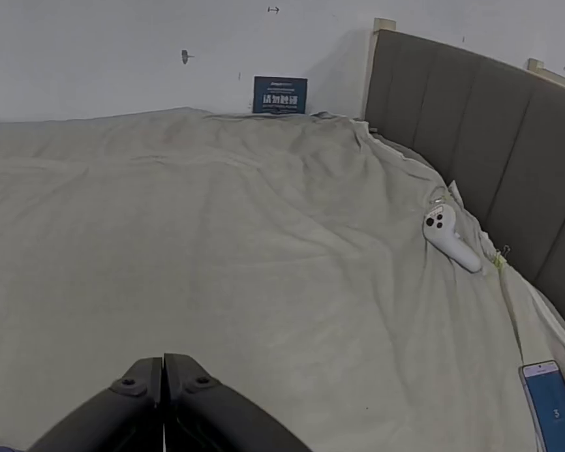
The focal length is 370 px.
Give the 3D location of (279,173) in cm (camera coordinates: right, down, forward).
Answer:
(-0.4, -10.4, 74.9)

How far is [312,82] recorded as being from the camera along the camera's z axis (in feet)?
3.85

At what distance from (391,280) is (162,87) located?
90.5cm

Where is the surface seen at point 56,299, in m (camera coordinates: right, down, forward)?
(-0.277, 0.099, 0.398)

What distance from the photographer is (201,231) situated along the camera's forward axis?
55.9 cm

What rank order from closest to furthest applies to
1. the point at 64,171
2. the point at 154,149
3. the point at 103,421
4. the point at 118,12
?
the point at 103,421
the point at 64,171
the point at 154,149
the point at 118,12

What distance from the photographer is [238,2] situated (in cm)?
97.8

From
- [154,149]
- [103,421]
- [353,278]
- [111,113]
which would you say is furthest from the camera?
[111,113]

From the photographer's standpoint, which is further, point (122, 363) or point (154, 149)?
point (154, 149)

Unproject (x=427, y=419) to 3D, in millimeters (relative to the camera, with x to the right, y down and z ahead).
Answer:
(168, 202, 356)

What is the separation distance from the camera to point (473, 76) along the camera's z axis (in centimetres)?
65.8

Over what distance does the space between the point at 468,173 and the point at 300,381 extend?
0.54 m

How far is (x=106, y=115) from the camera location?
1054 mm

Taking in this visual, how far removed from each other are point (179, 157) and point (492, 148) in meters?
0.63

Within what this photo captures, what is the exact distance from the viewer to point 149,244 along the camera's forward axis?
20.34 inches

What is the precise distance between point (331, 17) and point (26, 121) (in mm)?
1049

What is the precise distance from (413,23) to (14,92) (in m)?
1.38

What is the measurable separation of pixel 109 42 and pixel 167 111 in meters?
0.29

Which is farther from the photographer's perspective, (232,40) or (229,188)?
(232,40)

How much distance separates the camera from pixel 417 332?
0.45m

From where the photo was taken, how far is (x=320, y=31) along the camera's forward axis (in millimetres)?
1088

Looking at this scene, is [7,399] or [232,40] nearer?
[7,399]

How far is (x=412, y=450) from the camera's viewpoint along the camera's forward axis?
326 millimetres
